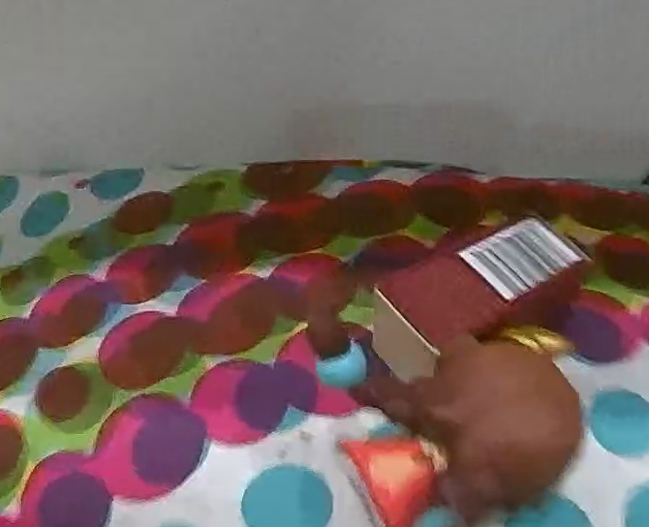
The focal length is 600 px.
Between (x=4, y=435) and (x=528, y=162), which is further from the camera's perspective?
(x=528, y=162)

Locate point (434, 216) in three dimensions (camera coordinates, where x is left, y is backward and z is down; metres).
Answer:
(-0.041, -0.225, -0.018)

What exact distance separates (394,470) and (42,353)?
0.433ft

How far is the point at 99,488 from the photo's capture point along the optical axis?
0.15m

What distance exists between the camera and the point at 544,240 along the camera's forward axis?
0.17 meters

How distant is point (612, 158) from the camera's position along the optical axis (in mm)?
239

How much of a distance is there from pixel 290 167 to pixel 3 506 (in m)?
0.17

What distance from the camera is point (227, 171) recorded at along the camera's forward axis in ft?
0.82

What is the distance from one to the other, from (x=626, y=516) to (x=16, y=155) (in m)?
0.29

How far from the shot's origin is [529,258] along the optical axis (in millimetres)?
168

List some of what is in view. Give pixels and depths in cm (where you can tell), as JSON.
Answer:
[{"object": "round brown toy", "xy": [509, 427], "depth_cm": 12.4}, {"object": "tiny turquoise bead", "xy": [342, 367]}, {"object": "barcode", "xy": [518, 260], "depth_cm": 16.8}]

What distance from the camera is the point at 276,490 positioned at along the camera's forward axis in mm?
152

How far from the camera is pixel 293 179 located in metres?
0.24

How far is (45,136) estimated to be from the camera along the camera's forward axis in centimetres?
25.4

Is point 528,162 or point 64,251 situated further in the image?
point 528,162

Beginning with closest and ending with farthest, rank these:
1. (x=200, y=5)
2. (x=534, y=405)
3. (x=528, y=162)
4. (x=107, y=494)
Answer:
(x=534, y=405)
(x=107, y=494)
(x=200, y=5)
(x=528, y=162)

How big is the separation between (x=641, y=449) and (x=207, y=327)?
0.466ft

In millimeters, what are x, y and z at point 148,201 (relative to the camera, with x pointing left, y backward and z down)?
(73, -240, -27)
